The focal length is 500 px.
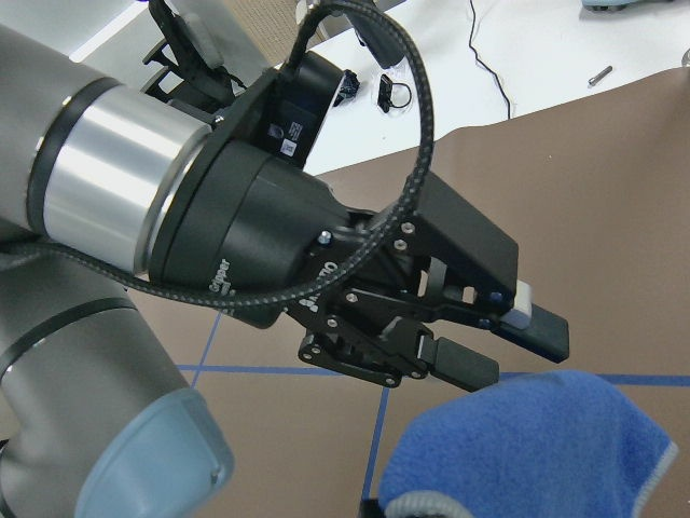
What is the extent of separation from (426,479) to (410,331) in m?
0.114

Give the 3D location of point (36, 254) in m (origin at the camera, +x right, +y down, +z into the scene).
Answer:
(-0.165, -0.002, 0.264)

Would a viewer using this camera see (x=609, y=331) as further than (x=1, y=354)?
Yes

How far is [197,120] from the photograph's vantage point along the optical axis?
0.220 m

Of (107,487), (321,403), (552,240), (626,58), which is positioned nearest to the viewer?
(107,487)

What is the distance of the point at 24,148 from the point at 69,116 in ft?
0.070

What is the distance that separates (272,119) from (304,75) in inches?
1.26

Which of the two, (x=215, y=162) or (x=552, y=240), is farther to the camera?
(x=552, y=240)

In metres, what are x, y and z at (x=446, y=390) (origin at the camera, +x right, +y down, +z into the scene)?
(0.120, 0.159, 0.597)

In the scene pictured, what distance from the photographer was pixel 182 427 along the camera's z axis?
0.254 metres

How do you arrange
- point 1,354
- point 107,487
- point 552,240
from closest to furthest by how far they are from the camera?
point 107,487 → point 1,354 → point 552,240

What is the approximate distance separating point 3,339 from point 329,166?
98.1 cm

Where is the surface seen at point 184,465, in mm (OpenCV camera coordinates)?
(-80, 103, 245)

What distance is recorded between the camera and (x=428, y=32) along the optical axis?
1238 millimetres

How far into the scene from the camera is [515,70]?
97.9 centimetres

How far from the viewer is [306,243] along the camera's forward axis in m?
0.209

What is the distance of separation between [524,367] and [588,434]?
0.371 m

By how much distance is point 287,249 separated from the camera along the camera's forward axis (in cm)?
20.8

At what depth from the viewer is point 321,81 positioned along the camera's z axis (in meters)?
0.260

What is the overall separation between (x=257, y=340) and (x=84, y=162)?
680 mm

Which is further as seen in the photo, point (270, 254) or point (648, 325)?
point (648, 325)

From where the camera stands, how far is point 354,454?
2.057ft

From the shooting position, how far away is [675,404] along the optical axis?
0.454 metres
